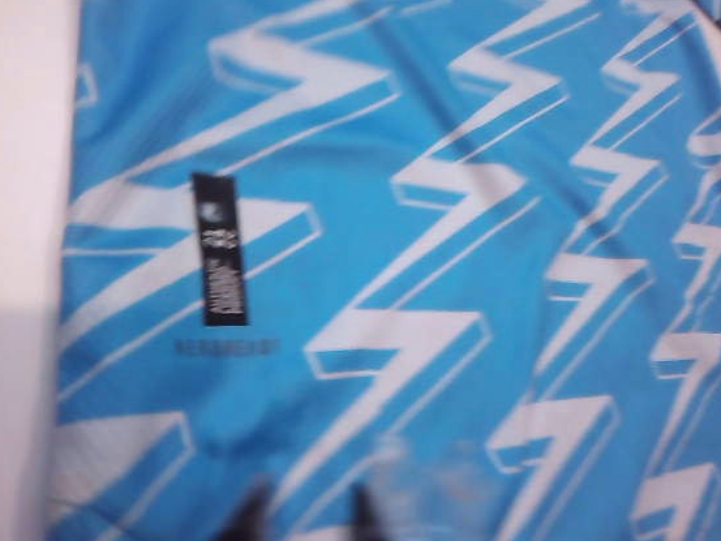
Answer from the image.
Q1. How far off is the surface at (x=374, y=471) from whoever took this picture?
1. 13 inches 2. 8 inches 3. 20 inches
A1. 2

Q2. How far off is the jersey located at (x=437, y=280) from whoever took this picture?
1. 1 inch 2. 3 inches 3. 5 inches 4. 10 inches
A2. 4

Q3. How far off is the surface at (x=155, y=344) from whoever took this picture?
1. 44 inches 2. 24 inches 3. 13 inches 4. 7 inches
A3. 4

